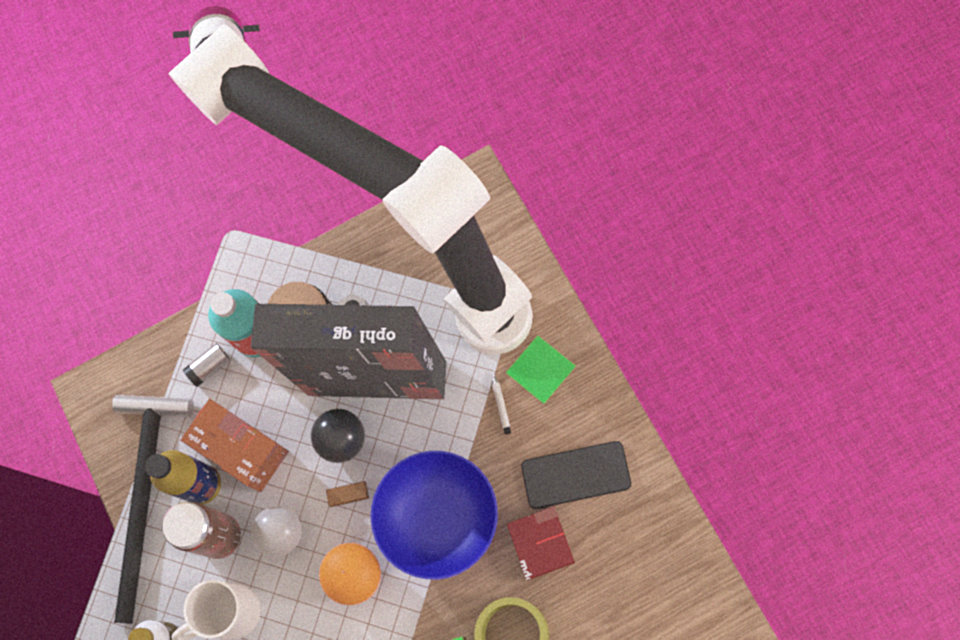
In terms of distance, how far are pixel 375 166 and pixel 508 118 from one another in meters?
1.435

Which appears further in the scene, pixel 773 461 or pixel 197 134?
pixel 197 134

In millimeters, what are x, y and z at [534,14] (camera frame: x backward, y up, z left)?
(-2853, 689, -123)

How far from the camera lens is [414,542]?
67.37 inches

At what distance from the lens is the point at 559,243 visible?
8.879ft

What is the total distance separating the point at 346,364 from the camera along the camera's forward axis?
61.99 inches

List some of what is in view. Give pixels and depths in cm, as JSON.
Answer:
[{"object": "mug", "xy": [219, 611], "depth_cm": 171.8}, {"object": "box", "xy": [540, 543], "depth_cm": 167.4}]

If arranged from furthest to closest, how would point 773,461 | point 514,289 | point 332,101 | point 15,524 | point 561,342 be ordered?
point 332,101 > point 773,461 > point 15,524 > point 561,342 > point 514,289

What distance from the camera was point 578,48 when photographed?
282.0 cm

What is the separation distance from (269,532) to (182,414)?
0.751ft

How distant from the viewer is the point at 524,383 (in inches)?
69.13

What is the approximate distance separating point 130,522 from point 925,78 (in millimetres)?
1909

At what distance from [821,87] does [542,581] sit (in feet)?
4.921

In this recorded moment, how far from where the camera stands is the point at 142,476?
175.7 cm

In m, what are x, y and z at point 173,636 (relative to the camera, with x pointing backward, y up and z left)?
(-1.640, -0.411, 0.398)

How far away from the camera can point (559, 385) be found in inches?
68.98

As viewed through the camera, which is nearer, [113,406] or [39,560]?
[113,406]

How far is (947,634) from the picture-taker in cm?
241.8
